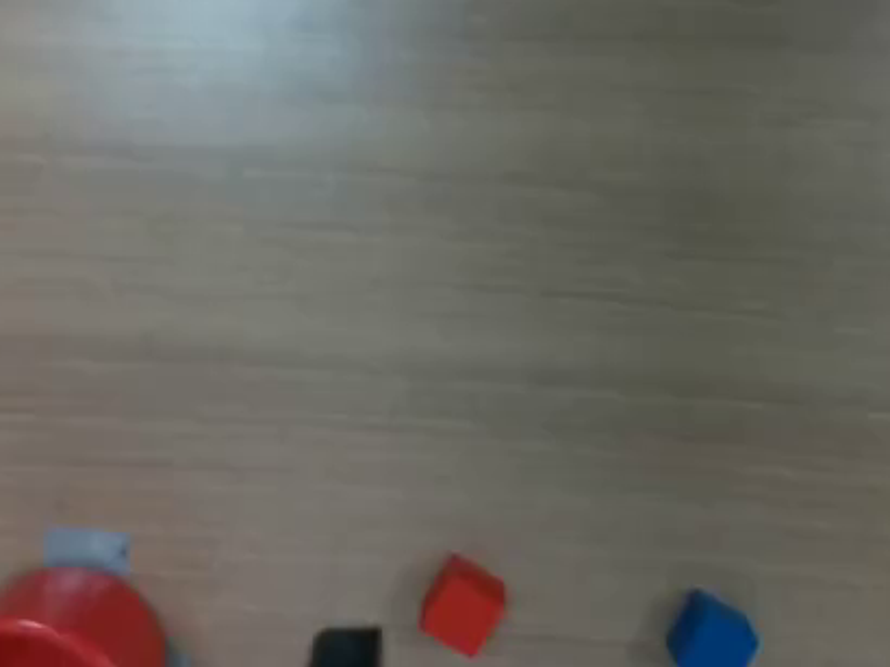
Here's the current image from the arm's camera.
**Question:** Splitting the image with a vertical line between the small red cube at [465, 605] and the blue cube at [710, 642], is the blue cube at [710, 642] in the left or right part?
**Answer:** Right

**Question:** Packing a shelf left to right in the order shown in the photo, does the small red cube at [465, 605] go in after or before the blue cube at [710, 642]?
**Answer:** Before

